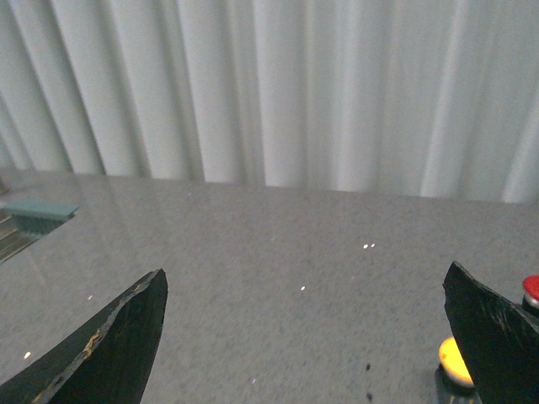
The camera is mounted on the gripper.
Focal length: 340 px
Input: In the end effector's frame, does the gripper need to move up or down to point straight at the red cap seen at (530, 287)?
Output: Down
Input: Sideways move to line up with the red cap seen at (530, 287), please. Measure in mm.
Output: Right by 235 mm
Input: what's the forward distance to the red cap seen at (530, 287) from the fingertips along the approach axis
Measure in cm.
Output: 15.3 cm
